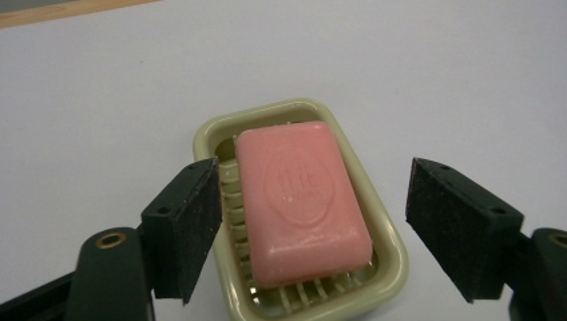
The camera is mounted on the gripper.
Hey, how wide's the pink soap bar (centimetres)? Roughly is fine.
5 cm
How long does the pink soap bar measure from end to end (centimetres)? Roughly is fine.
7 cm
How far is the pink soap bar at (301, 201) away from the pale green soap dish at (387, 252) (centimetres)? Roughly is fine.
5 cm
